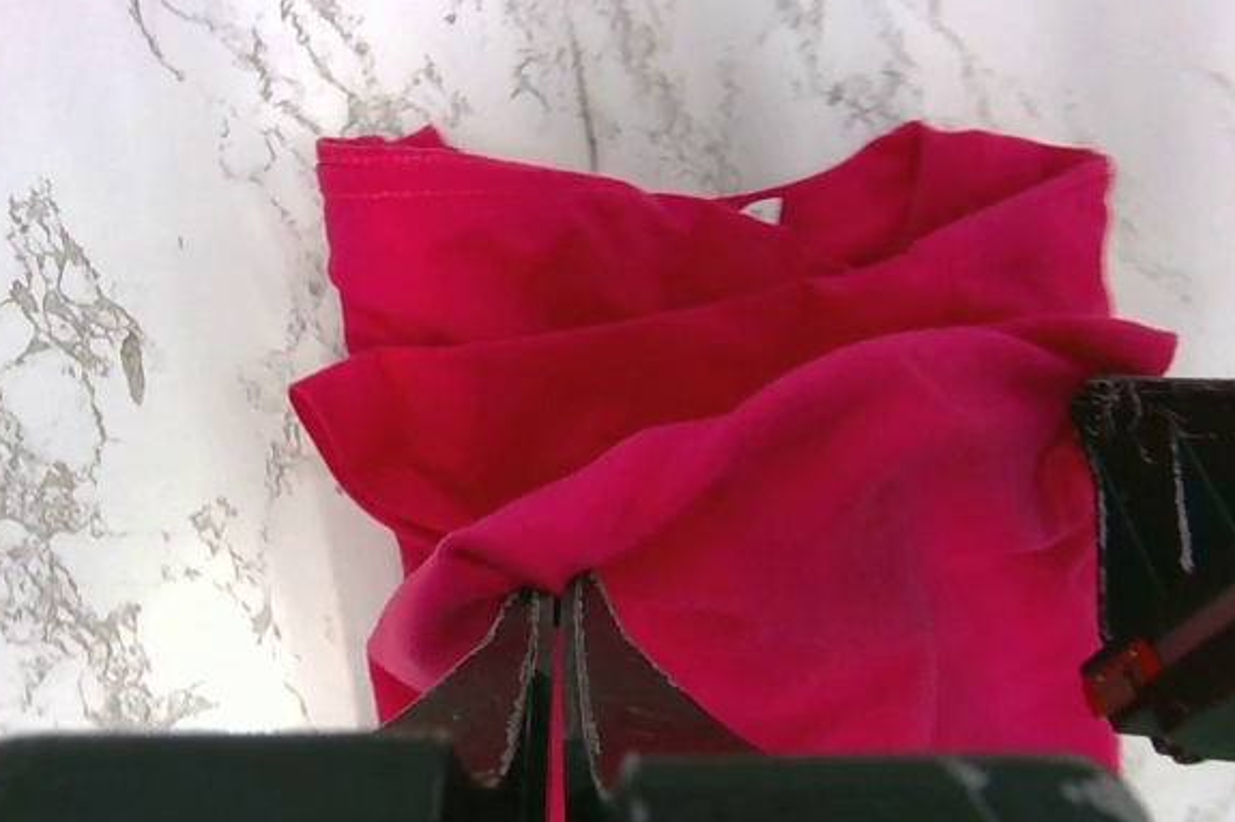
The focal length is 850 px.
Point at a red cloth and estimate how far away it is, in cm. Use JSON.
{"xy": [793, 428], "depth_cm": 17.8}
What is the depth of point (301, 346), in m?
0.235
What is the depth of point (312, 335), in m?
0.236
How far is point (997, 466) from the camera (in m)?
0.210
